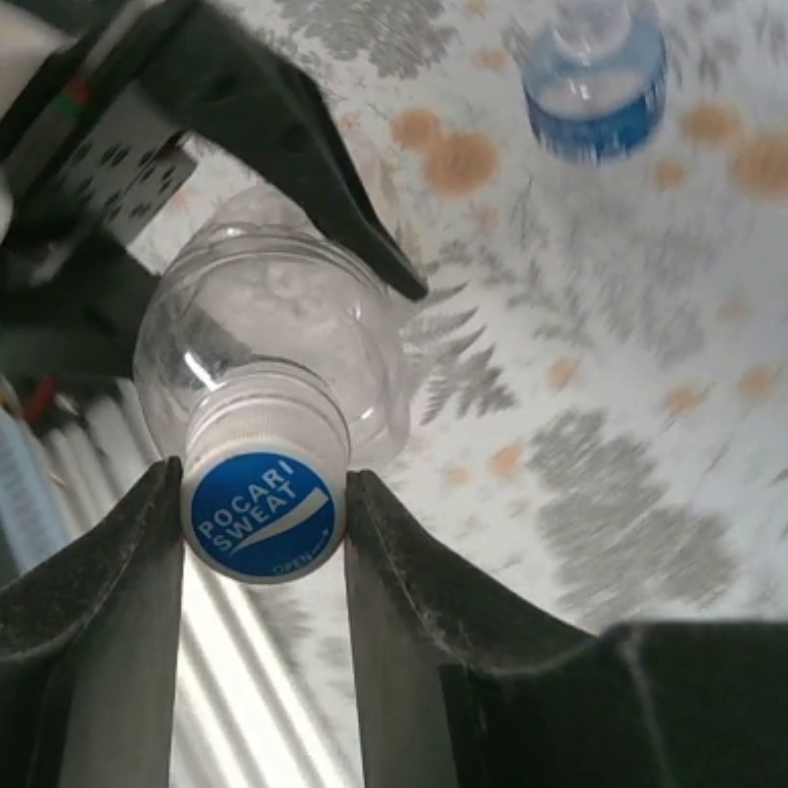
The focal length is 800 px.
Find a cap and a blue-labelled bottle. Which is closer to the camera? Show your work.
Cap: at (263, 520), depth ≈ 11.2 cm
Blue-labelled bottle: at (593, 72), depth ≈ 35.5 cm
Depths: 11.2 < 35.5
Answer: cap
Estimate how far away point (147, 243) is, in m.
0.580
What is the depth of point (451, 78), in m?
0.531
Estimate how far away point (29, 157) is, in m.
0.171
